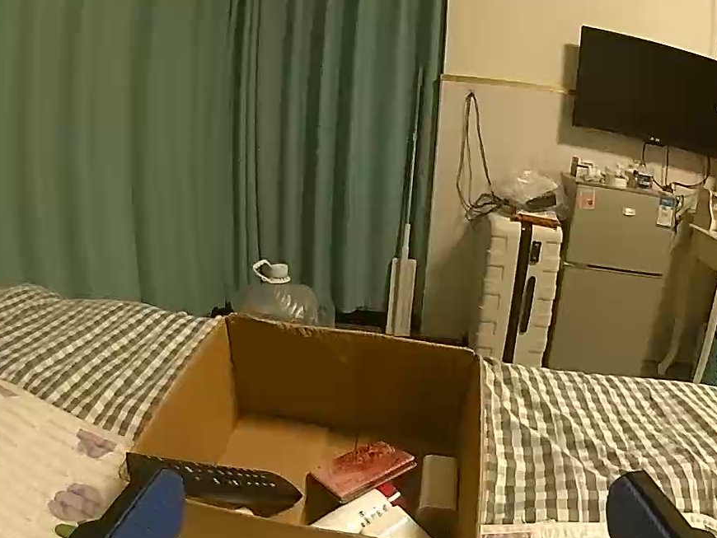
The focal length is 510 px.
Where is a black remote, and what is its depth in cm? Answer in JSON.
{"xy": [263, 492], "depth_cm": 33.9}
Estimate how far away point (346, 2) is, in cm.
190.7
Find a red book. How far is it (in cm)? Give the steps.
Location: (367, 466)
Edge pixels: (325, 486), (403, 450)
Size in the image = sqrt((403 - 325)^2 + (486 - 450)^2) = 86 px
True size ≈ 6.8 cm
Depth = focal length * true size / size in the image = 510 * 6.8 / 86 = 40.3 cm
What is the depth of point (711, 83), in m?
1.665
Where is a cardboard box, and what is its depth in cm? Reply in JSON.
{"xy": [281, 399], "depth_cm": 44.8}
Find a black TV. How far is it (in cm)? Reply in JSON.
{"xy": [647, 91], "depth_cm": 173.9}
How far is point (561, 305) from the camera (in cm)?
178.9
